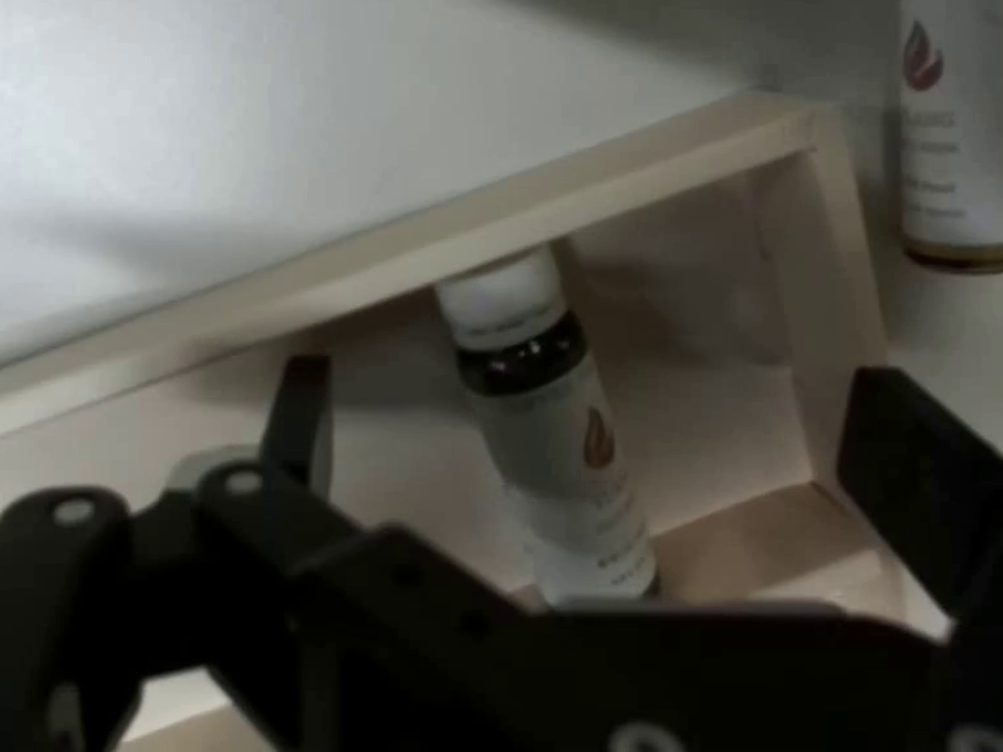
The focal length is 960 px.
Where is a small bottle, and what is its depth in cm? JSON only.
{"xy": [521, 349], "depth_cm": 16.7}
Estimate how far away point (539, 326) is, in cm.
16.7
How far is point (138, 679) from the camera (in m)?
0.11
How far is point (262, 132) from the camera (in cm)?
17.1
